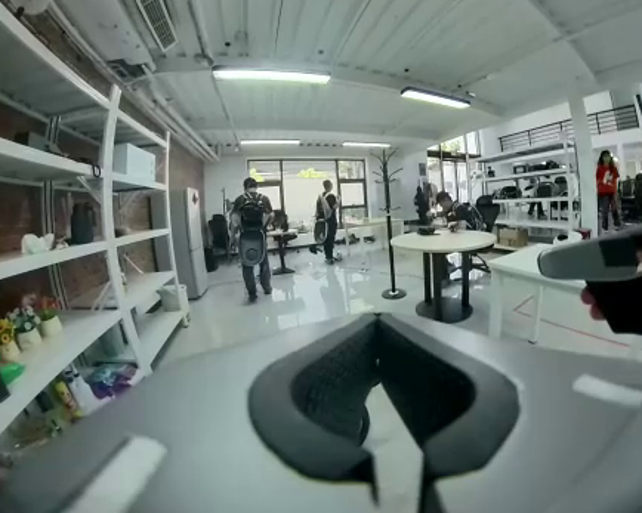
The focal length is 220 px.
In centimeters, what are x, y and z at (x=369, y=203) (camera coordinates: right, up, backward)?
(112.9, 127.1, -519.0)

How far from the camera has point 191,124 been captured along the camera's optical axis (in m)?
3.45

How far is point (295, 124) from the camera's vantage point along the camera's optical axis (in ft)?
12.34

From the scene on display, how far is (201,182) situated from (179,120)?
8.815 feet

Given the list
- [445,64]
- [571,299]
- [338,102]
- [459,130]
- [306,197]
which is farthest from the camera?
[306,197]

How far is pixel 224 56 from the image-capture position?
1.83 meters

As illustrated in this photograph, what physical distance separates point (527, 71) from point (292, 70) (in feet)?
10.01

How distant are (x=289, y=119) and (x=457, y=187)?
4.20 m

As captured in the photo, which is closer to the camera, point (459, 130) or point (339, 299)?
point (339, 299)

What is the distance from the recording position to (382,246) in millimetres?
5268

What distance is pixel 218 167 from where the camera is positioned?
516.3 cm

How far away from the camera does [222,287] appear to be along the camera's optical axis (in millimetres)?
3437

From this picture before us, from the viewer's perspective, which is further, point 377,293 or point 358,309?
point 377,293

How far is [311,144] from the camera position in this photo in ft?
16.07

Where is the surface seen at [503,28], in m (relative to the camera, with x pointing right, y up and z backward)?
(1.622, 2.156, -0.983)

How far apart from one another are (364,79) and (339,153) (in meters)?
2.87

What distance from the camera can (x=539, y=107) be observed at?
78.64 inches

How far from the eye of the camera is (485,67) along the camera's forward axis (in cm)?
164.5

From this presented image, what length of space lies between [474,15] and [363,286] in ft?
10.65

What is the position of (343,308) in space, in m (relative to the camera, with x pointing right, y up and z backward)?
(0.227, -0.541, -2.357)

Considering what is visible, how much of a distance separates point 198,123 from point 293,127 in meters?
1.71

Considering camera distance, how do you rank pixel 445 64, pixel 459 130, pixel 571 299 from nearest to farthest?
pixel 571 299
pixel 445 64
pixel 459 130

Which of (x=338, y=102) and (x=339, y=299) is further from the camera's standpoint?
(x=338, y=102)
